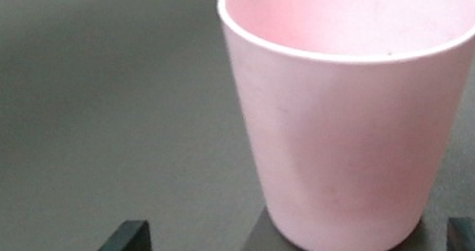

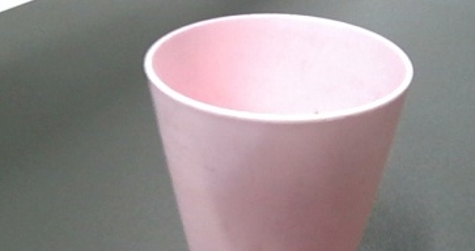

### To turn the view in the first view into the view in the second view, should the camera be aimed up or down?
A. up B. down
A

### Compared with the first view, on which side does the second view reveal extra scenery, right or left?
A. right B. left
A

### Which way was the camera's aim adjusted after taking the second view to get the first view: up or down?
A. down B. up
A

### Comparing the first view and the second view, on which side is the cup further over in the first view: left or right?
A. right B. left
A

